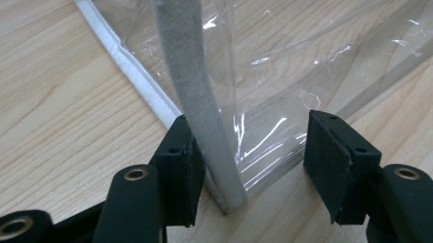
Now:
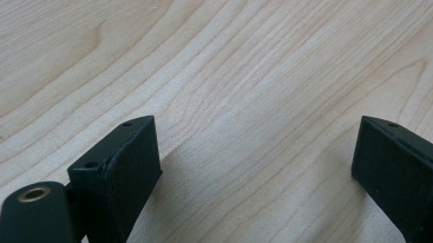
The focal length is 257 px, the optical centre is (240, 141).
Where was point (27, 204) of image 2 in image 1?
on the gripper
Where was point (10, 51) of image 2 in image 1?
out of view
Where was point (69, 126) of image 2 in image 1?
out of view
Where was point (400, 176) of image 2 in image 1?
on the gripper
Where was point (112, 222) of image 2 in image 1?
on the gripper
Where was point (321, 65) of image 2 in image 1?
out of view
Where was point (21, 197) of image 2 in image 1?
on the gripper
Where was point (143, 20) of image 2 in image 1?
out of view
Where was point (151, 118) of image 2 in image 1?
on the gripper
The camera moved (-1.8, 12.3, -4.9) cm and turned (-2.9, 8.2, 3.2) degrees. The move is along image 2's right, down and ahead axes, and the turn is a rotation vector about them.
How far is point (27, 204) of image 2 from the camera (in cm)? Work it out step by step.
Same point in image 1: it moves with the camera, so can't triangulate
Depth by eye ≈ 5.9 cm
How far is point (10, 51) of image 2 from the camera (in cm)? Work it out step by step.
Same point in image 1: out of view, so can't triangulate
Depth by eye ≈ 12.5 cm
